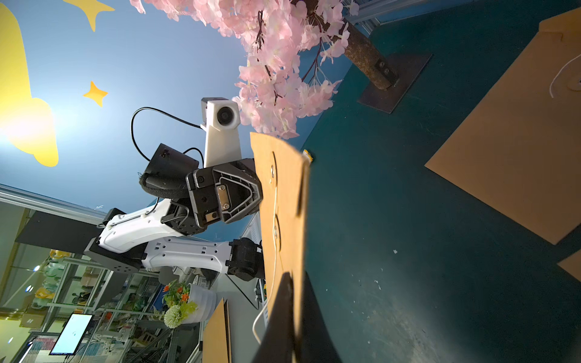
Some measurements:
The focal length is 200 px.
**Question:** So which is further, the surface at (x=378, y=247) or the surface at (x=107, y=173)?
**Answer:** The surface at (x=107, y=173)

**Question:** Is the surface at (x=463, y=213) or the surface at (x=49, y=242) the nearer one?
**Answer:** The surface at (x=463, y=213)

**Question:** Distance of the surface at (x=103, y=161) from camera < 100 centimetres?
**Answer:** Yes

